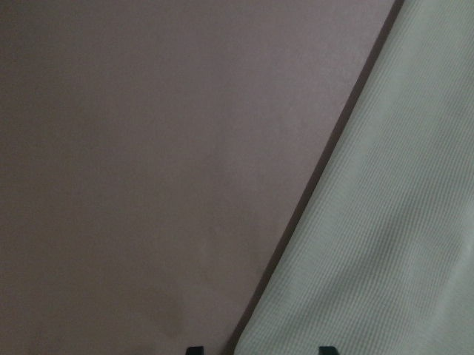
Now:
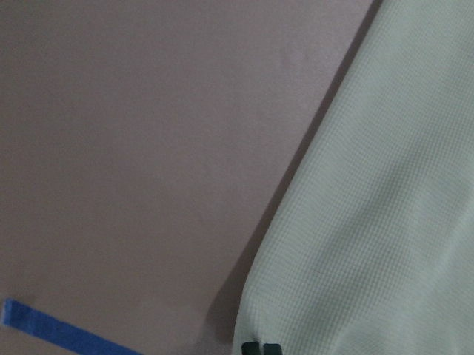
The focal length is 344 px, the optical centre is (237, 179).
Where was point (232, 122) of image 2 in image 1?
[234, 181]
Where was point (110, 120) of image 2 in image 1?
[119, 185]
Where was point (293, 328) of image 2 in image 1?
out of view
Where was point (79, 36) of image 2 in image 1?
[90, 108]
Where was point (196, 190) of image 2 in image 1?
[199, 247]
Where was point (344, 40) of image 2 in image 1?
[339, 99]
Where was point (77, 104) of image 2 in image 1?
[88, 172]
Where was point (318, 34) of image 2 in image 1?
[314, 95]
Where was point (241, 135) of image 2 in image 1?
[242, 193]
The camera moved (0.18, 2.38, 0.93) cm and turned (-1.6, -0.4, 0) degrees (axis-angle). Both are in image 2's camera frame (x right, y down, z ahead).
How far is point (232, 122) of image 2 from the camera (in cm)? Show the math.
Same point in image 1: (234, 181)
Lens distortion: small
Without the rotation = (234, 181) rotated by (1.6, 0.4, 0) degrees = (236, 171)
Parallax in y = 171 - 122 = 49 px
Pixels from centre = 171 - 179 = -8 px
Depth = (focal length * move down - pixels from centre * move ahead) / parallax = (344 * 2.38 - (-8) * 0.93) / 49 = (818.72 - (-7.44)) / 49 = 826.16 / 49 = 16.9 cm
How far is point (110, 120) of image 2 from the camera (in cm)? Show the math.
Same point in image 1: (119, 185)
Lens distortion: small
Without the rotation = (119, 185) rotated by (1.6, 0.4, 0) degrees = (122, 175)
Parallax in y = 175 - 120 = 55 px
Pixels from centre = 175 - 179 = -4 px
Depth = (focal length * move down - pixels from centre * move ahead) / parallax = (344 * 2.38 - (-4) * 0.93) / 55 = (818.72 - (-3.72)) / 55 = 822.44 / 55 = 15.0 cm
